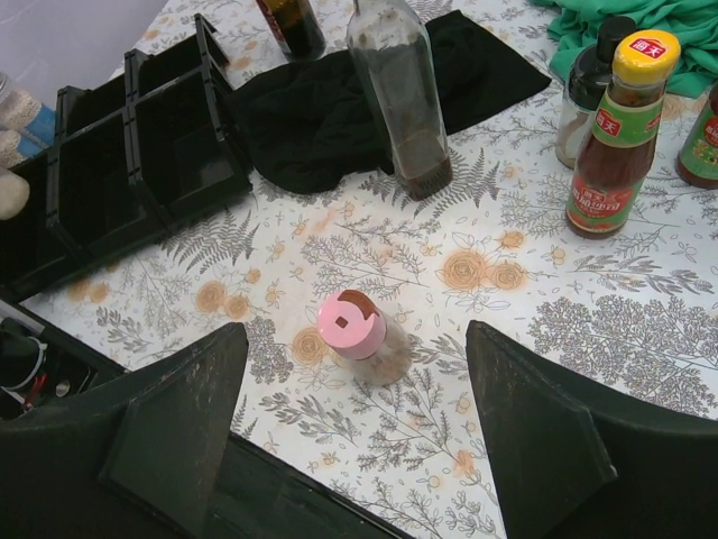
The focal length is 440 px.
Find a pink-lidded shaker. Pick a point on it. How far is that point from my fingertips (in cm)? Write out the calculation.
Where the fingertips would meet: pixel (355, 331), depth ≈ 14.9 cm
Pink-lidded shaker: pixel (367, 337), depth ≈ 32.4 cm
Ahead = object depth − fingertip depth = 32.4 − 14.9 = 17.5 cm
Right of the fingertips ≈ 0.7 cm
Down from the fingertips ≈ 2.7 cm
Total distance = √(ahead² + right² + down²) = √(17.5² + 0.7² + 2.7²) = 17.7 cm
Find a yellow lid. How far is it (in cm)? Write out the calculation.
Pixel: (646, 56)
Edges: (646, 30), (646, 83)
Apparent size = 83 − 30 = 53 px
True size ≈ 3.2 cm
Distance from the camera = focal length × true size ÷ apparent size = 440 × 3.2 ÷ 53 = 26.6 cm
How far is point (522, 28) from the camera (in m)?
0.543
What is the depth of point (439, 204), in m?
0.474
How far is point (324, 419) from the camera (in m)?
0.415
